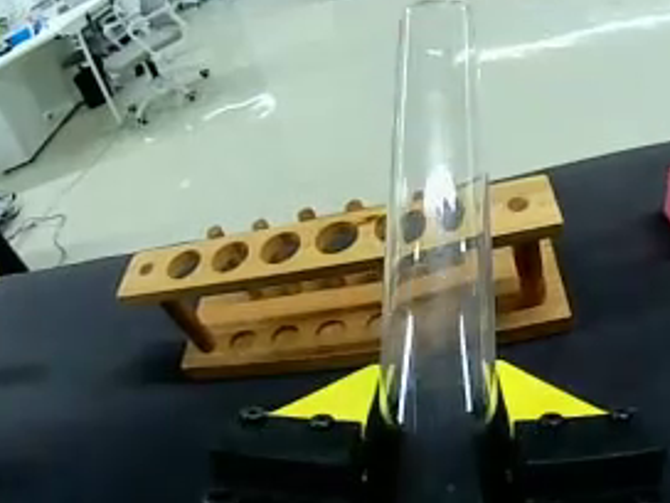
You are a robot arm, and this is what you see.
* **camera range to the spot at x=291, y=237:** 0.27 m
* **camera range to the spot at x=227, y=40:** 3.52 m
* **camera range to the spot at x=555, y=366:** 0.25 m
